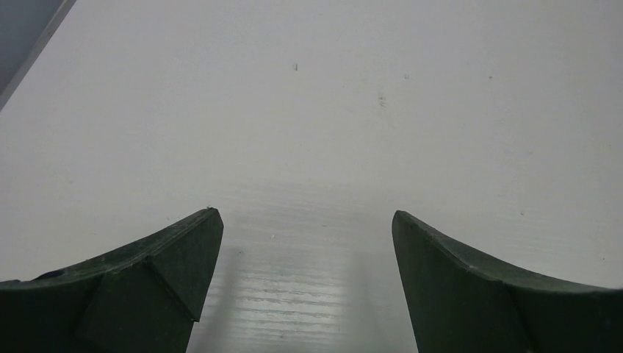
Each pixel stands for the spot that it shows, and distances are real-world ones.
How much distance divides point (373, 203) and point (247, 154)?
0.09 meters

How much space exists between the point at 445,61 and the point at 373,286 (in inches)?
8.05

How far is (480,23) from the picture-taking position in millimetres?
304

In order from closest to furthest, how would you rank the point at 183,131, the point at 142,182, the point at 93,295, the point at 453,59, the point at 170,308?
the point at 93,295 → the point at 170,308 → the point at 142,182 → the point at 183,131 → the point at 453,59

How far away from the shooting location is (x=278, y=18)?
0.930 feet

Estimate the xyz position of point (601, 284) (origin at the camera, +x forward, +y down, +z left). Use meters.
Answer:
(0.194, 0.064, -0.176)

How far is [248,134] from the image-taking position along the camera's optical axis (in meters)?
0.22

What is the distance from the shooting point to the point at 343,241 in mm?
193

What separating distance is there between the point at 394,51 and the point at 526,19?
0.15 m

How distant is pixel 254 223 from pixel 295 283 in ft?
0.14

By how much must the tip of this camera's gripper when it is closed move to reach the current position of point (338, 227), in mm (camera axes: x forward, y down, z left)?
(48, 13, -19)

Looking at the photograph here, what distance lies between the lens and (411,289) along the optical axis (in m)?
0.12

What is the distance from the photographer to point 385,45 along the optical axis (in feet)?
0.92

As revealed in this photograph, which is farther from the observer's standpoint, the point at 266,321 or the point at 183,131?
the point at 183,131

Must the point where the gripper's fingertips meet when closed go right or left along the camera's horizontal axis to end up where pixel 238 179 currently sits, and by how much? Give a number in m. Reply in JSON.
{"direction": "left", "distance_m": 0.045}

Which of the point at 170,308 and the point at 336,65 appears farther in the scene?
the point at 336,65

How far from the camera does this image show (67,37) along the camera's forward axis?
0.25m

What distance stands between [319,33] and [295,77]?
5.8 centimetres

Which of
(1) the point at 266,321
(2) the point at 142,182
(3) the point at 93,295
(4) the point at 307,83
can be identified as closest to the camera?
(3) the point at 93,295

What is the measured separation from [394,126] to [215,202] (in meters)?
0.14

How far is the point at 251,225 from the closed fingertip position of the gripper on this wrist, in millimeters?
57

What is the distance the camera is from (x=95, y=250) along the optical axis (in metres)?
0.18

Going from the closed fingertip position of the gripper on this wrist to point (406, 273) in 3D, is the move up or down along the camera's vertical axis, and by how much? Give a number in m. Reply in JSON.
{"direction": "down", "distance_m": 0.020}

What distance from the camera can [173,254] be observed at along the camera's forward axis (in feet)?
0.33

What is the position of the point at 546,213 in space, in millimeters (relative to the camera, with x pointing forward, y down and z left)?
(214, 23, -156)

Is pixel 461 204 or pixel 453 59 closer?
pixel 461 204

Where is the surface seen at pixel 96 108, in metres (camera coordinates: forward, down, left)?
(0.223, -0.051, 0.155)
